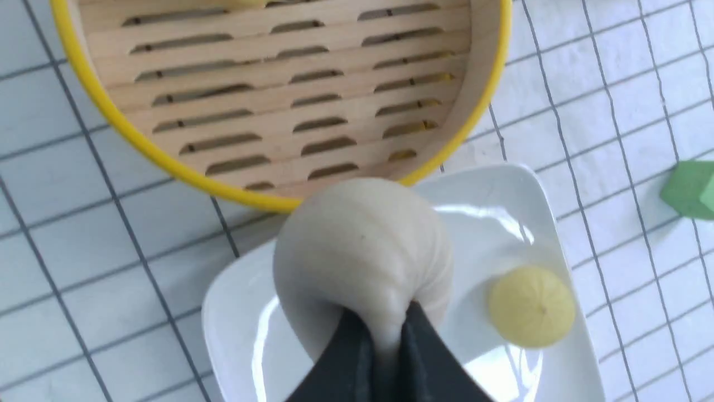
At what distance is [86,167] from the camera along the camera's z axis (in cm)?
27.6

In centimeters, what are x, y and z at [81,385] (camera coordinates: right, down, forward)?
(-15.5, 9.9, 28.2)

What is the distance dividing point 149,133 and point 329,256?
173 mm

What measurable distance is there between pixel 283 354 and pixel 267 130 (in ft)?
0.441

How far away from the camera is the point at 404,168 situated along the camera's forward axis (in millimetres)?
274

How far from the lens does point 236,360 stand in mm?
294

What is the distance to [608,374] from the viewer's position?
0.387 m

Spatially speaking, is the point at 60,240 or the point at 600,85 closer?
the point at 60,240

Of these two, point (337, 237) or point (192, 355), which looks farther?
point (192, 355)

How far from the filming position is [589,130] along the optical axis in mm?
372

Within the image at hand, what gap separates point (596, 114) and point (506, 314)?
169 mm

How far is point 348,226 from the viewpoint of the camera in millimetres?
111

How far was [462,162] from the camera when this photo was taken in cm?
34.3

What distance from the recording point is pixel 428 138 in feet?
0.949

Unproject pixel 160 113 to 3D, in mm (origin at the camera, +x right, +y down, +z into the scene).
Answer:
(-97, -46, 248)

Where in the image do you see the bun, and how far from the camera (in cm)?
[362,250], 10.6 cm

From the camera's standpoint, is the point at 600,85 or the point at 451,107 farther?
the point at 600,85

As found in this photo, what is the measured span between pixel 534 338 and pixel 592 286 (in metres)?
0.094
